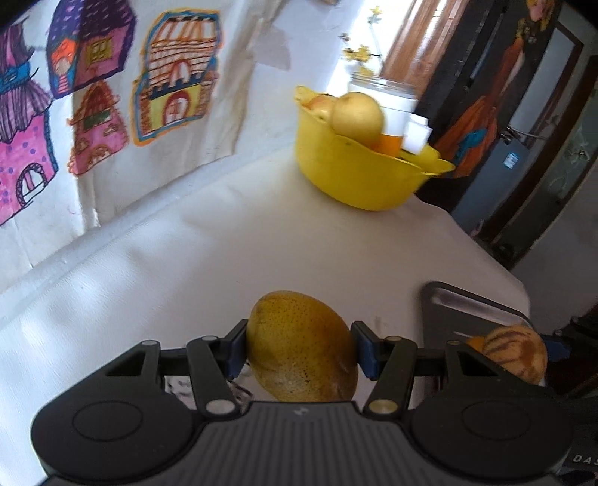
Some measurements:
the yellow bowl near <358, 175> distance to camera ... 27.6 cm.
the tray near <471, 310> distance from lens ... 27.2 cm.
camera depth of the yellow mango near <301, 345> ... 10.6 cm.
the spot at <86, 353> distance to camera ... 13.3 cm.
Distance (the tray near <471, 310>, the yellow mango near <301, 345>) ... 25.7 cm.
camera-to-spot at <284, 46> distance ... 23.7 cm.
direct distance the yellow bowl near <358, 175>–the spot at <284, 46> ... 16.9 cm.
